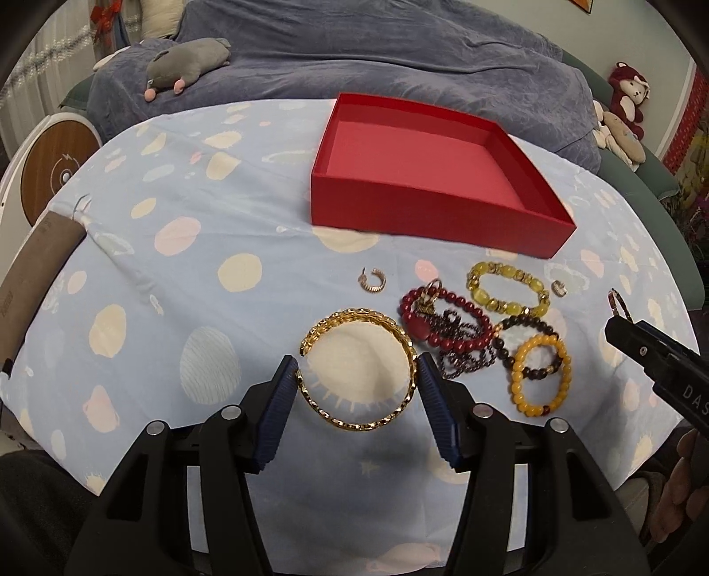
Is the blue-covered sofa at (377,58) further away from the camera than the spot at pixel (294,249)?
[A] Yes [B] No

A

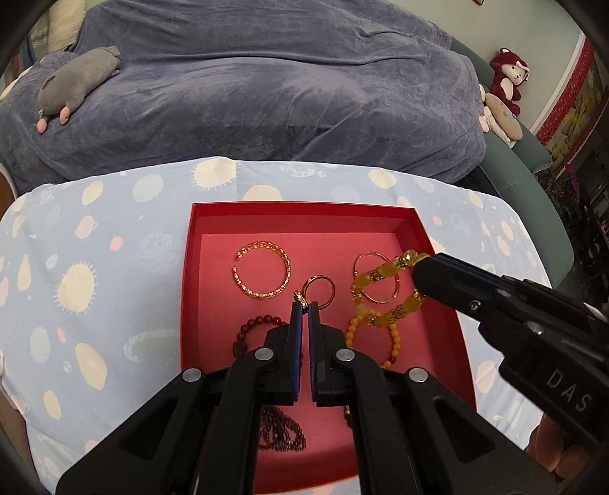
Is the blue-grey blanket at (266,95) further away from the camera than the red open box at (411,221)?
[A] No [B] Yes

B

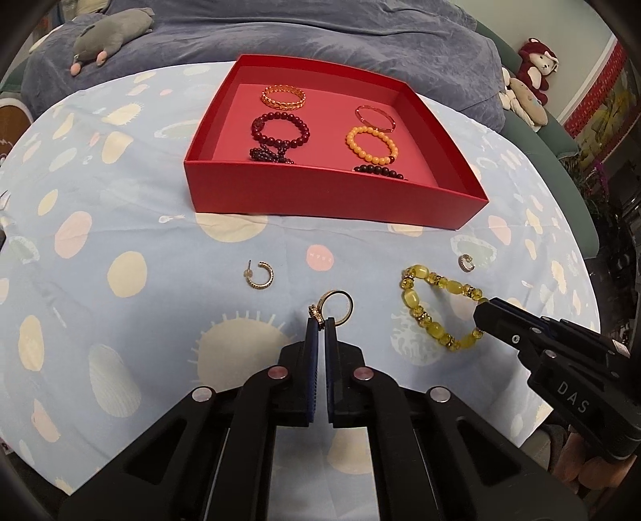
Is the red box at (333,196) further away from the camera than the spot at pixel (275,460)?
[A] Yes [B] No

A

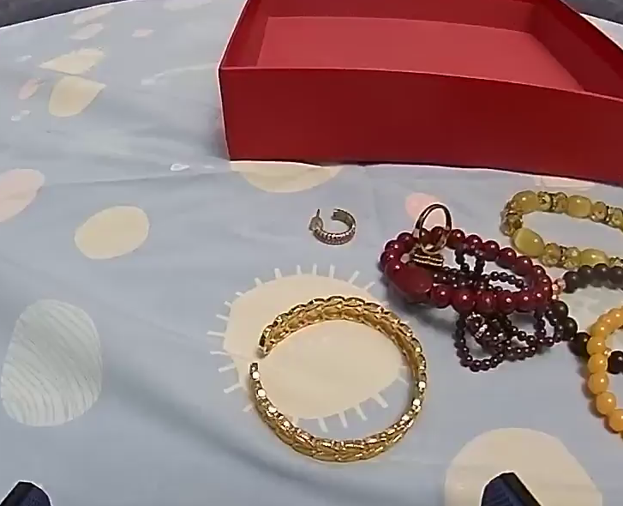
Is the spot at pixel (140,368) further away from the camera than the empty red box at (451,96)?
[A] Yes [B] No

B

